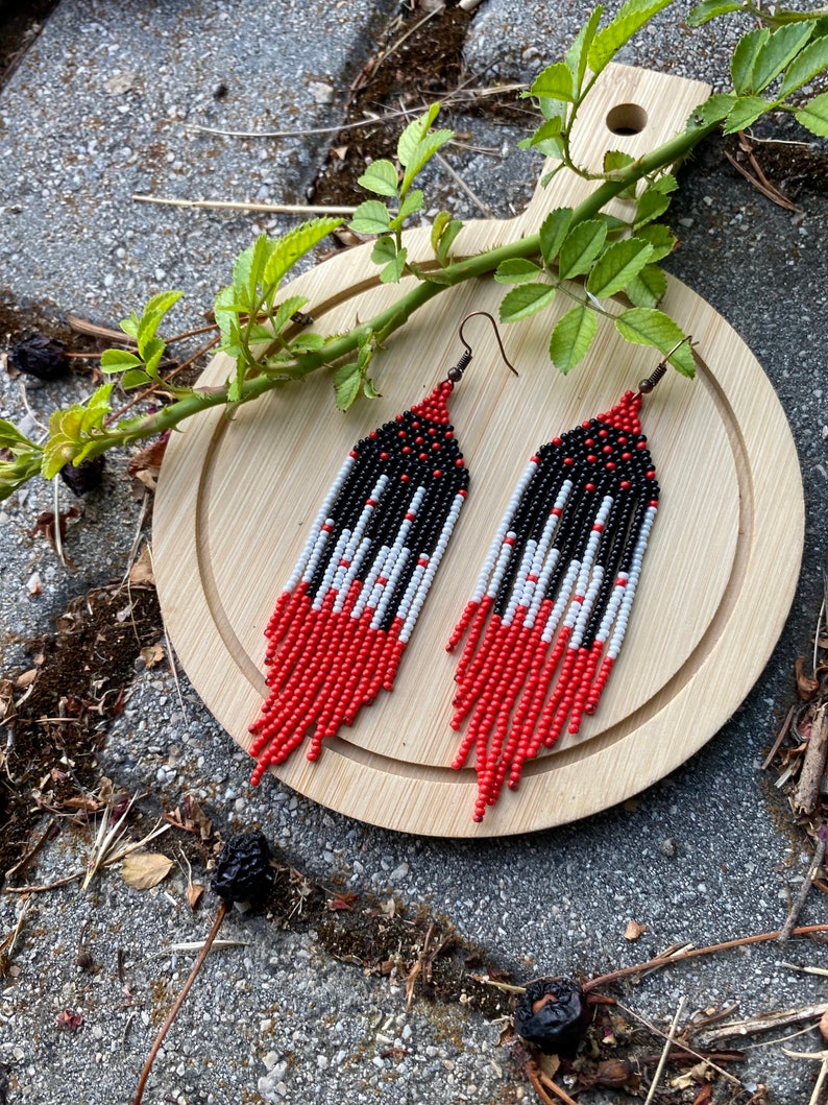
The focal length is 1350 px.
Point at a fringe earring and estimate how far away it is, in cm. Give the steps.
Position in the image: (556, 595)
Opposite edges: (476, 820), (684, 339)
Size in pixels = sqrt((684 - 476)^2 + (820 - 339)^2) = 524 px
Actual size ≈ 12.6 cm
Distance = focal length * actual size / size in pixels = 1350 * 12.6 / 524 = 32.5 cm
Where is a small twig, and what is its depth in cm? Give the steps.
Position in the image: (249, 207)
Opposite edges: (132, 198), (354, 211)
Size in pixels = sqrt((354 - 132)^2 + (211 - 198)^2) = 222 px
Actual size ≈ 6.1 cm
Distance = focal length * actual size / size in pixels = 1350 * 6.1 / 222 = 37.1 cm
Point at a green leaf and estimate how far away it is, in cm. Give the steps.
Position in the image: (656, 335)
Opposite edges: (624, 312), (695, 362)
Size in pixels = sqrt((695 - 624)^2 + (362 - 312)^2) = 87 px
Actual size ≈ 2.0 cm
Distance = focal length * actual size / size in pixels = 1350 * 2.0 / 87 = 31.0 cm
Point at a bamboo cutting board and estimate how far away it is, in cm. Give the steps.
Position in the image: (496, 431)
Opposite edges: (199, 691), (762, 376)
Size in pixels = sqrt((762 - 199)^2 + (691 - 376)^2) = 645 px
Actual size ≈ 15.7 cm
Distance = focal length * actual size / size in pixels = 1350 * 15.7 / 645 = 32.9 cm
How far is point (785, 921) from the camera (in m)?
0.312
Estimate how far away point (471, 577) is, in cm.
32.9
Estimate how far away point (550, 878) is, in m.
0.320
